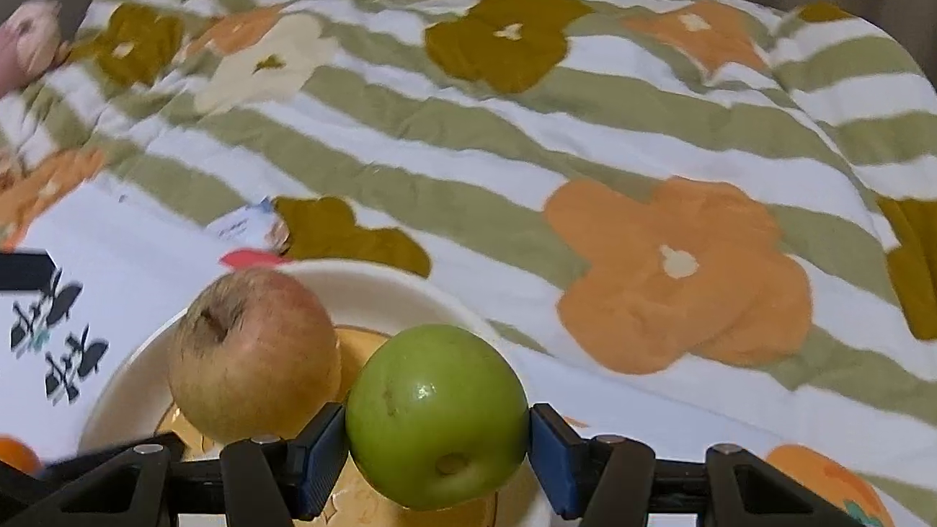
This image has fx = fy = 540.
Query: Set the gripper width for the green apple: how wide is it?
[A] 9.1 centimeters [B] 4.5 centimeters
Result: B
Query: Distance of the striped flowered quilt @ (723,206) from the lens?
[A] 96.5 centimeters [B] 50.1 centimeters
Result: B
